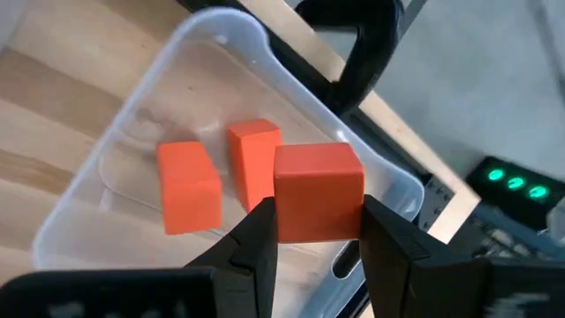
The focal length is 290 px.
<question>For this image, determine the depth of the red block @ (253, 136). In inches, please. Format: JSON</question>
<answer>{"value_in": 7.2}</answer>
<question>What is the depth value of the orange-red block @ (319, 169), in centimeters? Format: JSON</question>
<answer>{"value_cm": 9.4}</answer>
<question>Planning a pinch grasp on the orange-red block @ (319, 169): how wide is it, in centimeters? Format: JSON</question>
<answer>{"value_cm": 2.9}</answer>
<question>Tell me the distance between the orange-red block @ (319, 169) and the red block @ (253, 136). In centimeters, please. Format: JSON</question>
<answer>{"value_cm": 9.6}</answer>
